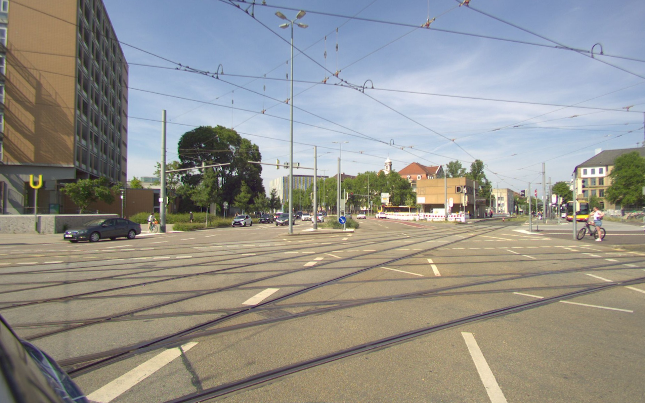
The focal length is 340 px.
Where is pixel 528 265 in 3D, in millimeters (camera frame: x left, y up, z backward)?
(-5754, -1719, -9133)

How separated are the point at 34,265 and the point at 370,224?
35144mm

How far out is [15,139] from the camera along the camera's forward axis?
141 ft

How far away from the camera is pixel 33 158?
43683mm

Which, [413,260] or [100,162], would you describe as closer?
[413,260]

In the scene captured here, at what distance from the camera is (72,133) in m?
45.3

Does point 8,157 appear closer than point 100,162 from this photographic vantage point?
Yes

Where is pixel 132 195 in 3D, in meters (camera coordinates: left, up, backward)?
(28.62, 0.77, -51.79)

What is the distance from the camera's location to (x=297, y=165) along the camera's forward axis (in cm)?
3010

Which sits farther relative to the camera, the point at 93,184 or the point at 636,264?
the point at 93,184

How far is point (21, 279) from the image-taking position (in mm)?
7481

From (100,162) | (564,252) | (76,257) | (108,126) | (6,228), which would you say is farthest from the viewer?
(108,126)

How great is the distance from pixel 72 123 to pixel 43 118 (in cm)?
324

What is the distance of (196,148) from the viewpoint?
72535 millimetres

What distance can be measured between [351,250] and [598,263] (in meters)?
7.54

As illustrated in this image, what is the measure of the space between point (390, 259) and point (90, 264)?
9001 mm

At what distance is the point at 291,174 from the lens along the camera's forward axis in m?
22.5

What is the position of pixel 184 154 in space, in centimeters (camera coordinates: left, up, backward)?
(2799, 926, -7036)

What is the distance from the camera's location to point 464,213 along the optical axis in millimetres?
56128

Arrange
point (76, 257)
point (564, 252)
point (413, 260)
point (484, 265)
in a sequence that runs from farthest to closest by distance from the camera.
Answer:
point (564, 252) > point (76, 257) > point (413, 260) > point (484, 265)

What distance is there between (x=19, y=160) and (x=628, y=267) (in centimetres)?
5818

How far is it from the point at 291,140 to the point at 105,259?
14106 mm

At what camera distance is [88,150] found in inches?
2056
